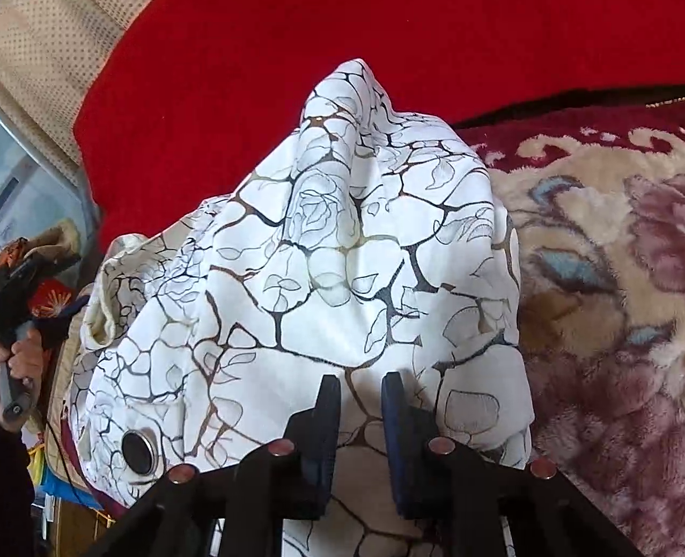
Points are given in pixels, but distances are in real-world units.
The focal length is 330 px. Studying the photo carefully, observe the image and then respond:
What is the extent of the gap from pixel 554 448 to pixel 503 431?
4.2 cm

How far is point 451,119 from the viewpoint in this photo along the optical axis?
12.24 inches

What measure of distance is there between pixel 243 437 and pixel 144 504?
0.228 feet

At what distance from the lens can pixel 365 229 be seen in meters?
0.150

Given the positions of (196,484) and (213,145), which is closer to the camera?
(196,484)

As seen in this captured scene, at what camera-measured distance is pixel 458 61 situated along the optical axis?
11.11 inches

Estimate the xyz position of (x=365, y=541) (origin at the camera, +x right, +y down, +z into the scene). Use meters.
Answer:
(0.007, 0.091, 0.087)

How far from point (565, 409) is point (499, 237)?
0.082m

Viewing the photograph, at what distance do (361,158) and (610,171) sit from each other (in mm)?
179

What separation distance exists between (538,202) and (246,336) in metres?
0.197

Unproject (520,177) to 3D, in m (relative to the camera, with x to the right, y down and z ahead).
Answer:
(0.132, -0.078, 0.214)

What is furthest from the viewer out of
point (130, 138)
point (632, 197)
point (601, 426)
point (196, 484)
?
point (130, 138)

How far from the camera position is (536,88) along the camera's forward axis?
0.250m

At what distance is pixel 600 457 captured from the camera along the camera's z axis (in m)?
0.089

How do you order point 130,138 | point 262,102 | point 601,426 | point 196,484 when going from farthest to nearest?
point 130,138 > point 262,102 > point 601,426 > point 196,484

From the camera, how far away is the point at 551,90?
243mm

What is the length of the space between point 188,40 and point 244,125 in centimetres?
24.9

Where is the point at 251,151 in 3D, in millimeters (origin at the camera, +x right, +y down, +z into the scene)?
(-134, -188, 447)

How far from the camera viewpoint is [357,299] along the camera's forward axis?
0.137 metres

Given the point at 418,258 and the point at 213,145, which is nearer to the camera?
the point at 418,258

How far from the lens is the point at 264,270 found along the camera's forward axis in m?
0.155

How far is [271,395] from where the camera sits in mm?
127

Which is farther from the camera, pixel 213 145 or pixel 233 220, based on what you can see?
pixel 213 145
